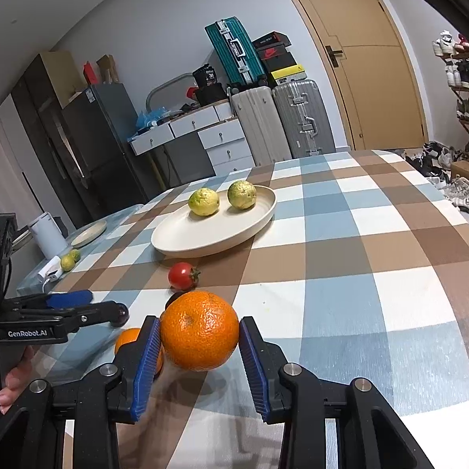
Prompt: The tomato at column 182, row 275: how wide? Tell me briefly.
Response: Around 3.2 cm across.

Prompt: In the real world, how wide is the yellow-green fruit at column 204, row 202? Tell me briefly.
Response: Roughly 5.1 cm.

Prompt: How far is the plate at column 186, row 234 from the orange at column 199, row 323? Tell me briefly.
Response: Roughly 28.3 cm.

